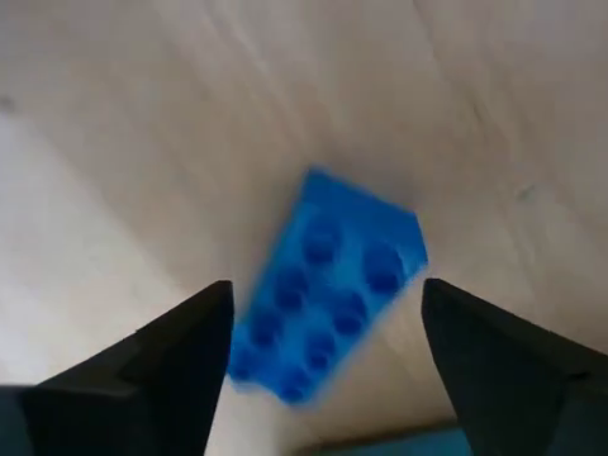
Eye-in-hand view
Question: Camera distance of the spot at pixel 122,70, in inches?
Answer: Depth: 3.6 in.

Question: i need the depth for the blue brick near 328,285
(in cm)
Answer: The camera is 9.5 cm from the blue brick near 328,285.

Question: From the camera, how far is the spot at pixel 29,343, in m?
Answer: Approximately 0.145 m.

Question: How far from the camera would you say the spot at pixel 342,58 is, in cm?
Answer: The spot at pixel 342,58 sits about 8.6 cm away.

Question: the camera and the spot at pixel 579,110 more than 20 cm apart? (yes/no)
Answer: no

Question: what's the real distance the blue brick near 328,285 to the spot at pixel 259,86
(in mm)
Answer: About 47 mm.

